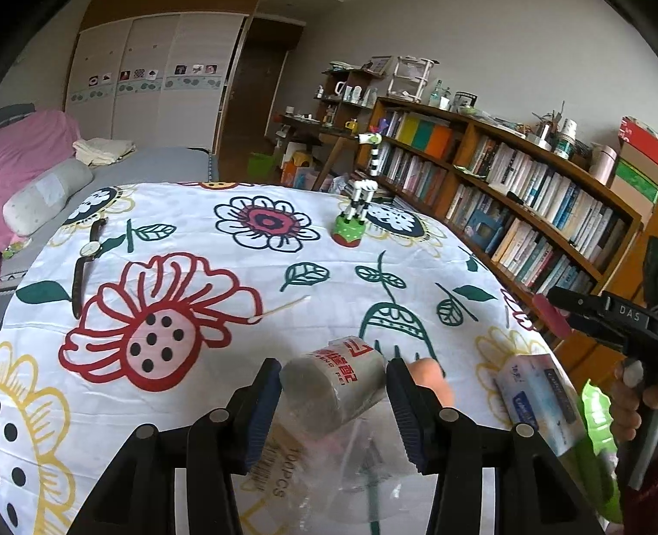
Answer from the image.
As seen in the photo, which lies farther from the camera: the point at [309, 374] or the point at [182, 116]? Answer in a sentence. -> The point at [182, 116] lies farther out.
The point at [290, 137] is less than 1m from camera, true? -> No
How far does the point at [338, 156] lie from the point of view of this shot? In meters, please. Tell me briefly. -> Estimated at 1.73m.
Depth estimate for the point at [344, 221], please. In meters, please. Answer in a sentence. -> It's roughly 0.37m from the lens.
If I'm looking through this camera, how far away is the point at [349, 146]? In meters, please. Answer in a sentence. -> I'd estimate 1.75m.
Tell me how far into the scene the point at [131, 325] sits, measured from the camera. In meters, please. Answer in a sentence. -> It's about 0.18m away.
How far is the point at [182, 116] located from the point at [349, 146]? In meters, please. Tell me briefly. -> Estimated: 2.33m.
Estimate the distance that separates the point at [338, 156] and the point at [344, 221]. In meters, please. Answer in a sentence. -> That's roughly 1.53m.
